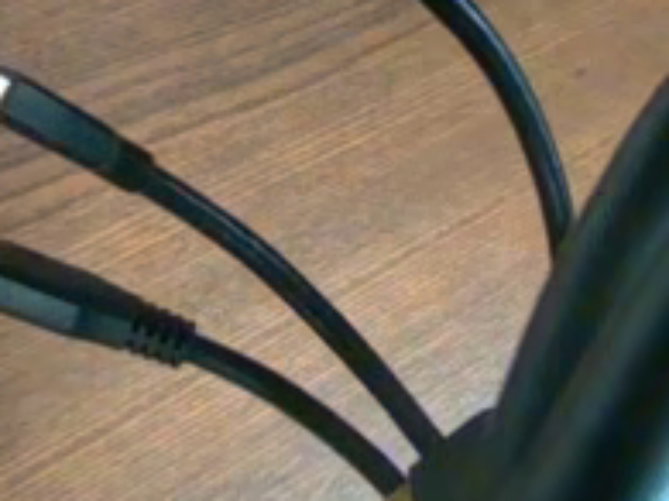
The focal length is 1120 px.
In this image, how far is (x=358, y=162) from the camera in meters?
0.411

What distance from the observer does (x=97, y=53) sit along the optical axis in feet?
1.274

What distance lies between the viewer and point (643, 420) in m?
0.060

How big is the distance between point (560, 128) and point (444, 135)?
0.056 metres

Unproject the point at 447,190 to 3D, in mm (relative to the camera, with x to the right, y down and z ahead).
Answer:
(43, -22, 421)

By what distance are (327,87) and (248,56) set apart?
0.031 metres

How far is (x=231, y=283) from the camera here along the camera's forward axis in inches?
14.71

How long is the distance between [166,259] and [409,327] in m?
0.088

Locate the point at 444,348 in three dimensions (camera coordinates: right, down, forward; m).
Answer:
(0.039, 0.035, 0.394)

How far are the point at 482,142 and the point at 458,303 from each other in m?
0.070

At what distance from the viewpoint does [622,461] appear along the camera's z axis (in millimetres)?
59

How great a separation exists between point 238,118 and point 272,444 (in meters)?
0.117

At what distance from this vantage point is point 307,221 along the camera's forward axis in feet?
1.290

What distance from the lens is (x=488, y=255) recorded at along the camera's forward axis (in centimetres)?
41.8

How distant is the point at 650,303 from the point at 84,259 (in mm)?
310

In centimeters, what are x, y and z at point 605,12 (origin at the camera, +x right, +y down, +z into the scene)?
(11.8, -10.2, 48.9)

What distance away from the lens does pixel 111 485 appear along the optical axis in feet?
1.092

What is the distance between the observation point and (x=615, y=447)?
0.195 ft
